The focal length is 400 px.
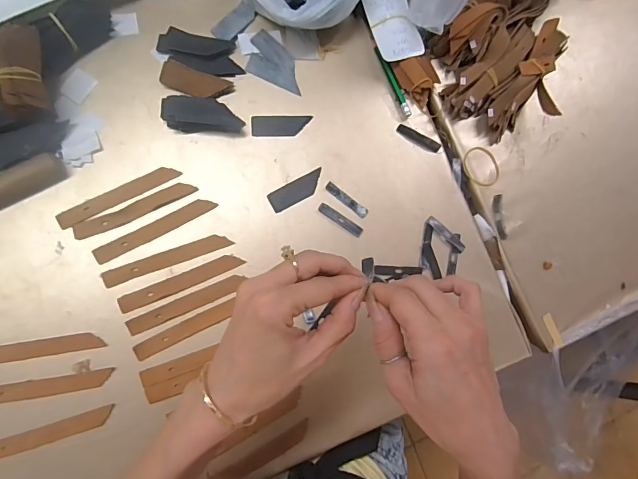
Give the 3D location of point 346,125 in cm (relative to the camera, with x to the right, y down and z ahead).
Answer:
(3.2, -12.6, 44.4)

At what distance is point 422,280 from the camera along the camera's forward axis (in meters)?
0.271

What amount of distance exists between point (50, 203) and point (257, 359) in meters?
0.303

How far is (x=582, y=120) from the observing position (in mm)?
465

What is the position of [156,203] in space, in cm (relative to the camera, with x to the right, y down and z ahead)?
(-16.7, -3.7, 42.1)

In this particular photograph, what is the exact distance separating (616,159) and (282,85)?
408 mm

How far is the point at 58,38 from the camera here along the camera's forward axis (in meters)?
0.400

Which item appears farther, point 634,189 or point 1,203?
point 634,189

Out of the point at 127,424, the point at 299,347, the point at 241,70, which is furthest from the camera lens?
the point at 241,70

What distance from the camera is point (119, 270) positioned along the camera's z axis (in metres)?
0.410

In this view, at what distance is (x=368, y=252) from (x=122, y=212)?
256 millimetres

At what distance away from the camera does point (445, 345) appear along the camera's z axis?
23.3 cm

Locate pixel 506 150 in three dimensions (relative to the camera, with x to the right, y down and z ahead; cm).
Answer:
(21.8, -10.2, 45.2)

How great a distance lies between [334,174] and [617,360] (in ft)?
1.784

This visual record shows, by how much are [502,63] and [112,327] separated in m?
0.488

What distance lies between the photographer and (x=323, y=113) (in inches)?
17.42

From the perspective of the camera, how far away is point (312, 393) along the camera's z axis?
0.412m

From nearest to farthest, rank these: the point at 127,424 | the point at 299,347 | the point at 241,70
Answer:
1. the point at 299,347
2. the point at 127,424
3. the point at 241,70

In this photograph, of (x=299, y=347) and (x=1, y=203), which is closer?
(x=299, y=347)

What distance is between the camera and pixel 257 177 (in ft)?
1.412

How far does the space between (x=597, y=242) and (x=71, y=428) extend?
59.1 centimetres

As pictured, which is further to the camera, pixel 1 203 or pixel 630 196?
pixel 630 196

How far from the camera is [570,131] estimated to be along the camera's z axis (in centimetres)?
46.1
